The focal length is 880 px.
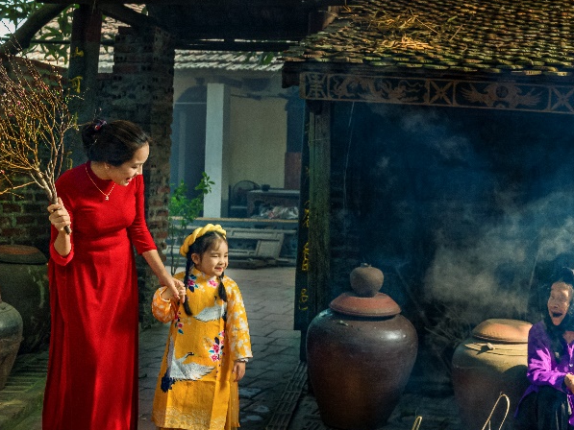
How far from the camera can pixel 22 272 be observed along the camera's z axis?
9.04m

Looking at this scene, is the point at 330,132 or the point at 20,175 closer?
the point at 330,132

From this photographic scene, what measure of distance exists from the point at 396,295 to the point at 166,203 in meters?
4.35

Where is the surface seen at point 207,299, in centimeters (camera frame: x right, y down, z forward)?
(-52, 57, 602)

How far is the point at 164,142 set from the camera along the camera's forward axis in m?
11.6

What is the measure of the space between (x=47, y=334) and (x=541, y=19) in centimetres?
604

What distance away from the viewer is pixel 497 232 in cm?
846

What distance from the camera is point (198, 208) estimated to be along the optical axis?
20.0 meters

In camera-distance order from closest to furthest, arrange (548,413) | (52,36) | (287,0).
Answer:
(548,413), (287,0), (52,36)

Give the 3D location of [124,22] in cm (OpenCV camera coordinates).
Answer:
(-191, -231, 1093)

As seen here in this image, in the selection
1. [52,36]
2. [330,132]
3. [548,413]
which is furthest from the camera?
[52,36]

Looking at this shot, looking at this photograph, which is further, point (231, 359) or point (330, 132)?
point (330, 132)

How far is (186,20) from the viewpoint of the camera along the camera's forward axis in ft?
37.8

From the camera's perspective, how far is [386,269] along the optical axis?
8.72m

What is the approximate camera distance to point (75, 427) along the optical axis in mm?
5774

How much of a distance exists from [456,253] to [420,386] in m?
1.36

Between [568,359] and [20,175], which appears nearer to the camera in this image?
[568,359]

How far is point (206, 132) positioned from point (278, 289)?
8194 mm

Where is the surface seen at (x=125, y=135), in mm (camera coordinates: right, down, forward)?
(-983, -491, 5658)

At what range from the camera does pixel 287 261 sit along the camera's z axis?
717 inches

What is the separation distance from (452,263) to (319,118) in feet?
6.69

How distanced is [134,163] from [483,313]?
422 cm

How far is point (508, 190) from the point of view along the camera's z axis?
27.7ft
